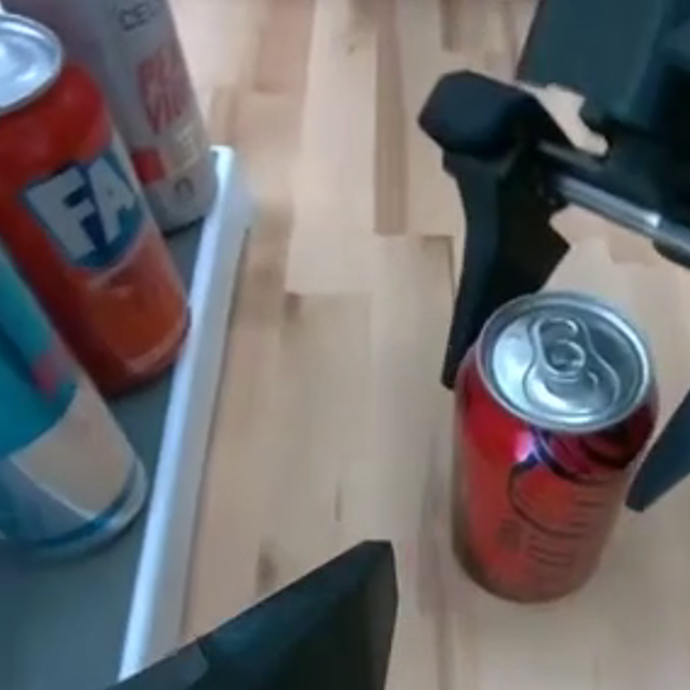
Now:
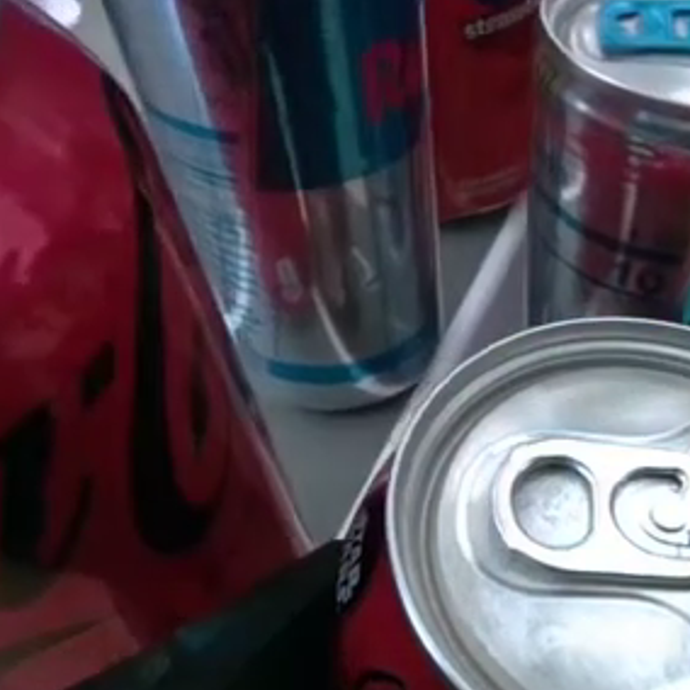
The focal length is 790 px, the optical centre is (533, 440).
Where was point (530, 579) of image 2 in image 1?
out of view
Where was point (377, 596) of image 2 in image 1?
on the gripper
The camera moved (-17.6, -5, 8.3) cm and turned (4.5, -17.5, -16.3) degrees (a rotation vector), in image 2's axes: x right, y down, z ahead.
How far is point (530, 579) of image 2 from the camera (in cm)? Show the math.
Same point in image 1: out of view, so can't triangulate
Estimated depth ≈ 7.2 cm
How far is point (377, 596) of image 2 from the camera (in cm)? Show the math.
Same point in image 1: it moves with the camera, so can't triangulate
Estimated depth ≈ 7.6 cm
